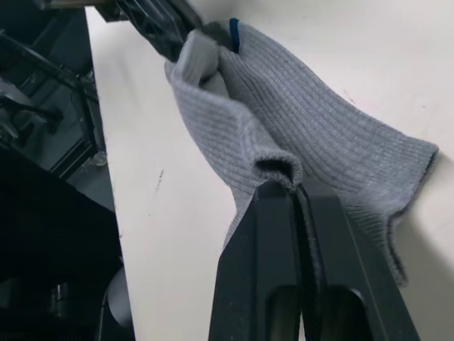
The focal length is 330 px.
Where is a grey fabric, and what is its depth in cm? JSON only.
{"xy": [276, 117], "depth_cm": 15.9}
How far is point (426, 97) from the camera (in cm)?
15.0
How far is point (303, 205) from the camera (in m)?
0.075
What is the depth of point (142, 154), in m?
0.252
